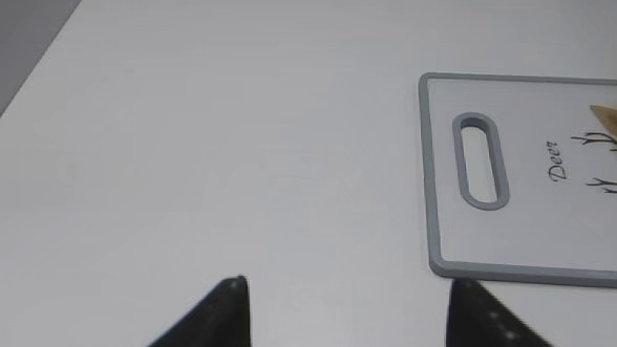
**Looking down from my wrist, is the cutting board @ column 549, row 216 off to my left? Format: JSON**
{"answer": false}

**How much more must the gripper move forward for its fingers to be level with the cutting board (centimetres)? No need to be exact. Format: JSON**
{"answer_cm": 27}

